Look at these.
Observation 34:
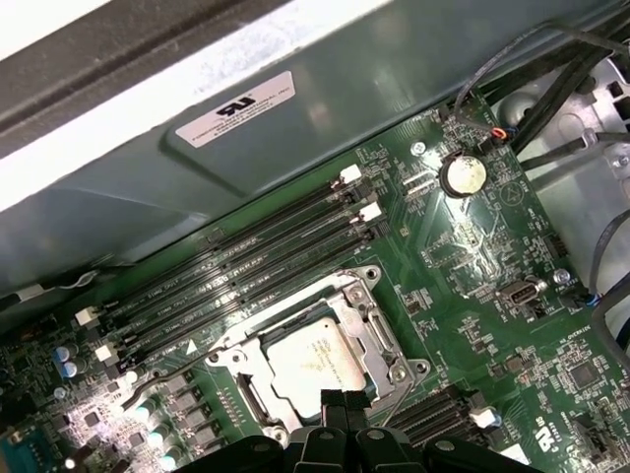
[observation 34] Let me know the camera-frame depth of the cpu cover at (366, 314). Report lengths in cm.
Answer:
20.0
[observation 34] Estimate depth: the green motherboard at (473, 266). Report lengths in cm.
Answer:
20.4
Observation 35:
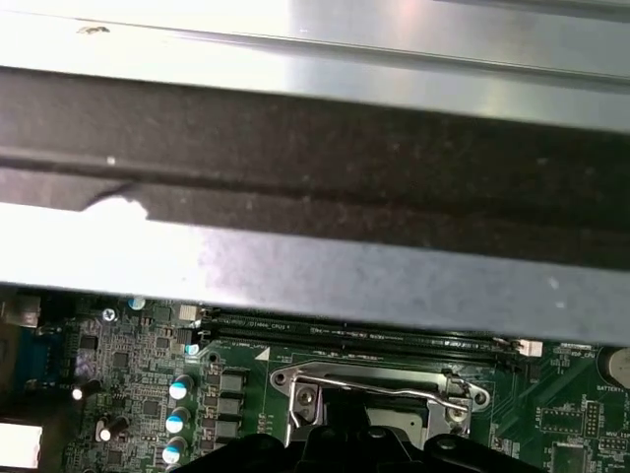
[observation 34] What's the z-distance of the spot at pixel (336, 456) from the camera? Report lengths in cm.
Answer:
9.5
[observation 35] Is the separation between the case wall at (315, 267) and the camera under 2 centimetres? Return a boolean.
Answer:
False
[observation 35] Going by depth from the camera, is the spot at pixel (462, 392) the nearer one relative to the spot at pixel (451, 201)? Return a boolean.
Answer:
False
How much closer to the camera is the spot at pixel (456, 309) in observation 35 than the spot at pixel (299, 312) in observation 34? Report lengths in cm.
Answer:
16.9
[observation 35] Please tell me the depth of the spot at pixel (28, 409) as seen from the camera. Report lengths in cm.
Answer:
16.1
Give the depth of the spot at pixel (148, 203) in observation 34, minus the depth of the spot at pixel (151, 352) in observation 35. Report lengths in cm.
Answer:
-4.9
